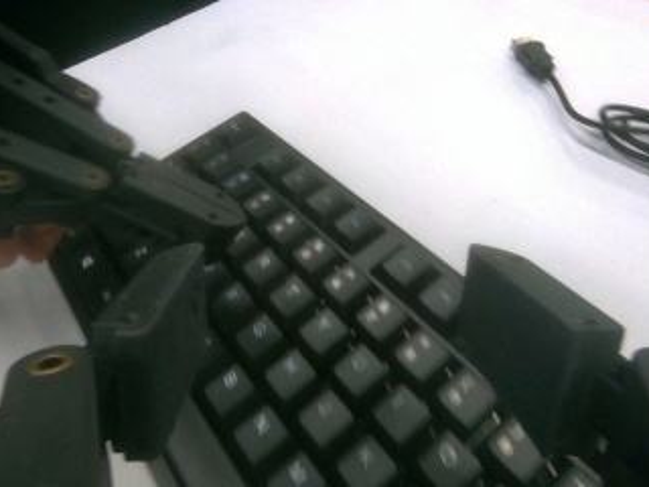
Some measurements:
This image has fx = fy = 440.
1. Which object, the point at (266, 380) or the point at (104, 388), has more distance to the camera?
The point at (266, 380).
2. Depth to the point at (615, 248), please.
Around 19.7 centimeters.
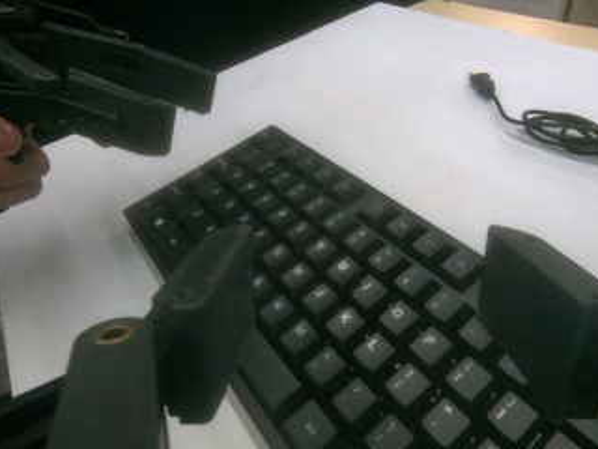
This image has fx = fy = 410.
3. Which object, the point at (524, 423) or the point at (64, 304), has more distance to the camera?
The point at (64, 304).
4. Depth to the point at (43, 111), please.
Around 16.7 centimeters.
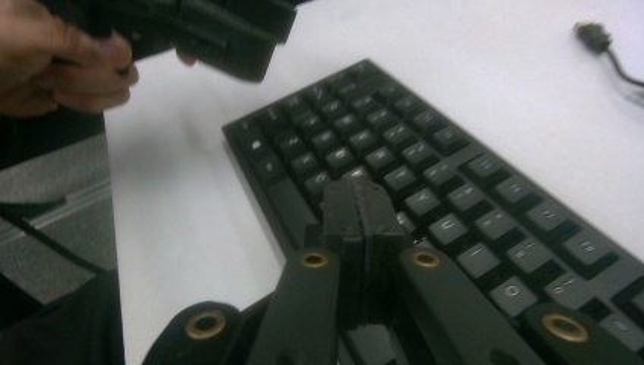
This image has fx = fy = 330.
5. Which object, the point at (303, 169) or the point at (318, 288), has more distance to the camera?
The point at (303, 169).
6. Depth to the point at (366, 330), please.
Around 13.5 centimeters.
